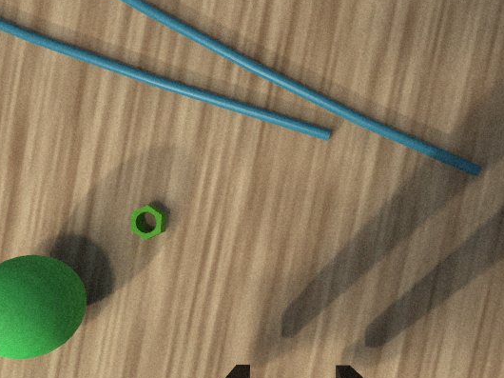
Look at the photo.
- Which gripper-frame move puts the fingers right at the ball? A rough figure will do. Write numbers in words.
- nine centimetres left, then three centimetres up, then two centimetres back
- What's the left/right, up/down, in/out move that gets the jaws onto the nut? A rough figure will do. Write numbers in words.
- seven centimetres left, then six centimetres up, then one centimetre forward
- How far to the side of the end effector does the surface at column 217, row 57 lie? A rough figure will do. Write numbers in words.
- three centimetres left
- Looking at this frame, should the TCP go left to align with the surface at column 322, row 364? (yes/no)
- no
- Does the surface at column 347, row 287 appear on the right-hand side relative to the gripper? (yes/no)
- yes
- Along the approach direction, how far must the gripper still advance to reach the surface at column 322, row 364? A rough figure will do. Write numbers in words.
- one centimetre
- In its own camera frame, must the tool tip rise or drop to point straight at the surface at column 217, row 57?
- up
